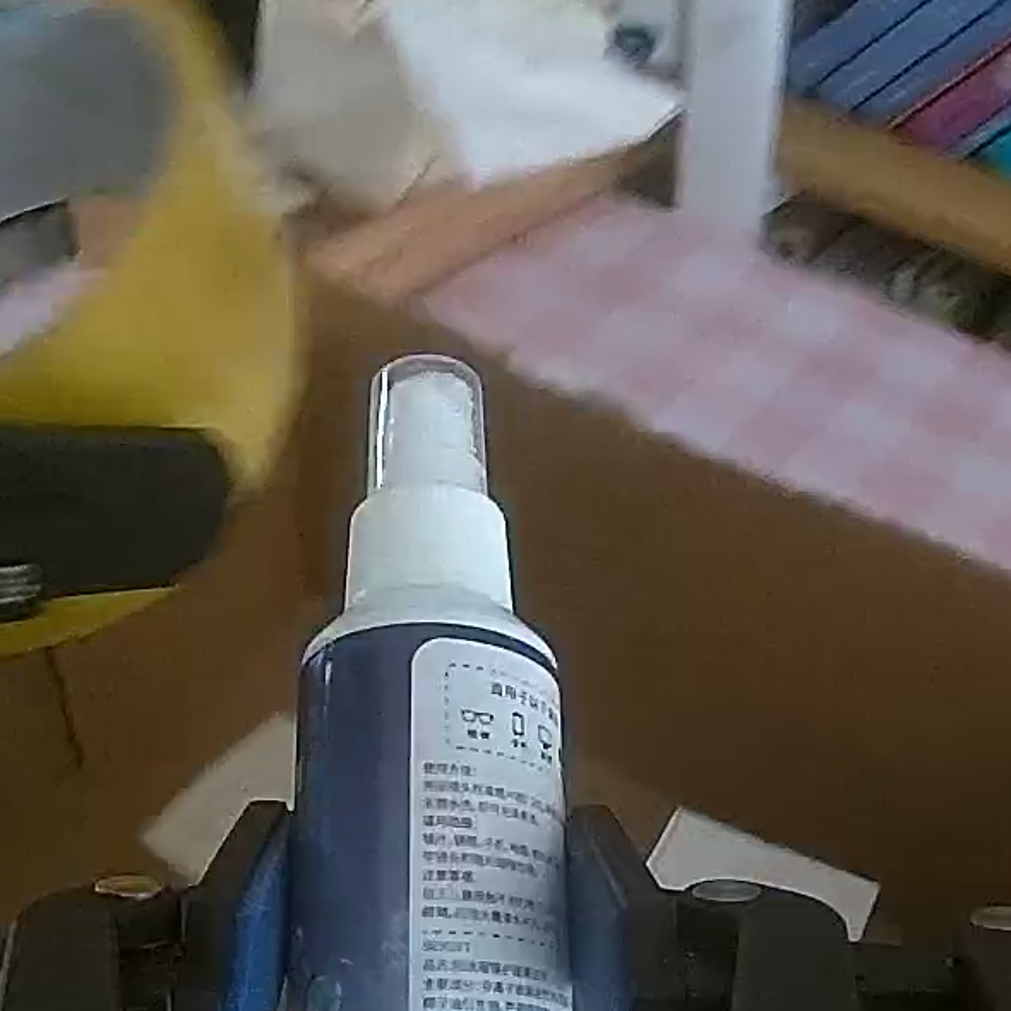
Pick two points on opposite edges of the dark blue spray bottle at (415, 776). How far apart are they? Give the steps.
Physical size ≈ 2.7 cm
Endpoints: (294, 781), (563, 770)
Apparent size = √((563 − 294)² + (781 − 770)²) = 269 px
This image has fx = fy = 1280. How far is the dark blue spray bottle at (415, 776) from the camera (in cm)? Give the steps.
Depth = focal length × physical size ÷ apparent size = 1280 × 2.7 ÷ 269 = 12.8 cm
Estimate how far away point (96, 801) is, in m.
0.337
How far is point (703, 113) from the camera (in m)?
0.563
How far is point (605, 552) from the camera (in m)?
0.300
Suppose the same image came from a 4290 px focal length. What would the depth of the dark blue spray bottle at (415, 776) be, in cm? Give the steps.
Depth = focal length × physical size ÷ apparent size = 4290 × 2.7 ÷ 269 = 43.1 cm
